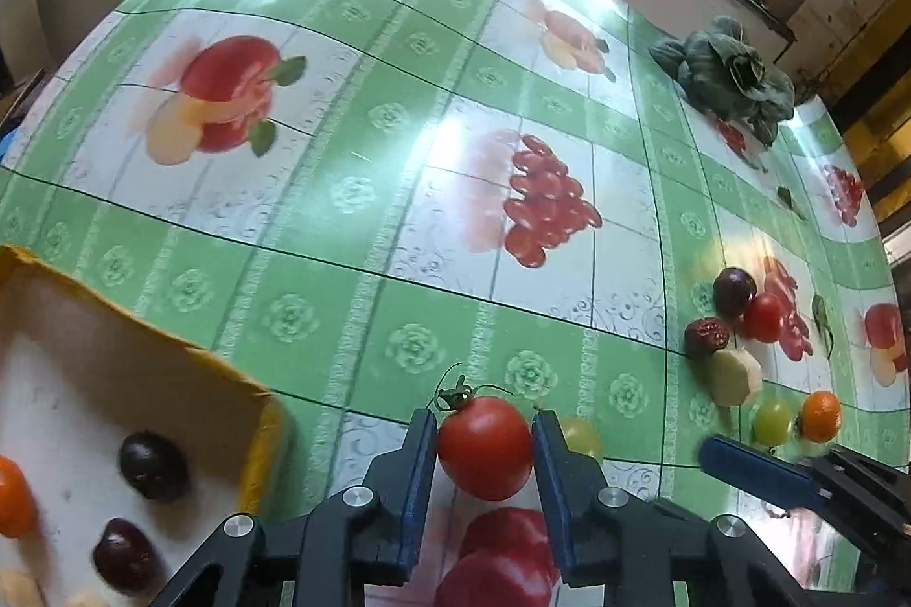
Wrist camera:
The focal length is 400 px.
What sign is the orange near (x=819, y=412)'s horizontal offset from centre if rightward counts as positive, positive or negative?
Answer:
Positive.
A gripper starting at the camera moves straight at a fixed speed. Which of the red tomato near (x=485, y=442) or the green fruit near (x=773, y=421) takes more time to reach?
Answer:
The green fruit.
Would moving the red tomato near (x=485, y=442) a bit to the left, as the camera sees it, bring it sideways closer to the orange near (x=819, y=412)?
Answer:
No.
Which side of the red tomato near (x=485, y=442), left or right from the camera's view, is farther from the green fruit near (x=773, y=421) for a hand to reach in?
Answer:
Left.
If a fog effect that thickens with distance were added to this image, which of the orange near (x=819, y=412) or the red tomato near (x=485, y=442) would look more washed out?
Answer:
The orange.
